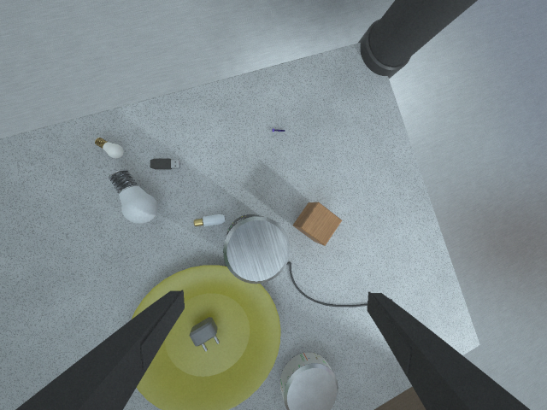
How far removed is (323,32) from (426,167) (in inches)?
34.37

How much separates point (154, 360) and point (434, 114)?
5.052ft

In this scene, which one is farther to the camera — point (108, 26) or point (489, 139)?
point (489, 139)

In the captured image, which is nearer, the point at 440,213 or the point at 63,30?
the point at 63,30

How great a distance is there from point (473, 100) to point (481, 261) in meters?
0.908

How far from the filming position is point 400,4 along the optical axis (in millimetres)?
299

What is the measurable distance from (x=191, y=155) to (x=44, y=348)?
32.8cm

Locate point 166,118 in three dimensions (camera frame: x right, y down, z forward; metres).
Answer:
(-0.160, -0.129, 0.328)

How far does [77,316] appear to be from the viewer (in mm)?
303

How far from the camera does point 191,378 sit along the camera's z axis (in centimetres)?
32.2

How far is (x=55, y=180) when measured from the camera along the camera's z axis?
0.990 ft

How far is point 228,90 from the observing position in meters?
0.345

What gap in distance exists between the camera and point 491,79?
126.7 cm

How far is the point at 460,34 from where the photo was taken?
4.050 ft

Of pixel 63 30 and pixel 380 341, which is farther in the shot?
pixel 63 30

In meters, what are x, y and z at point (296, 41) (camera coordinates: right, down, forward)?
(0.109, -0.790, 1.064)

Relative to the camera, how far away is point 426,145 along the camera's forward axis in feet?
3.876
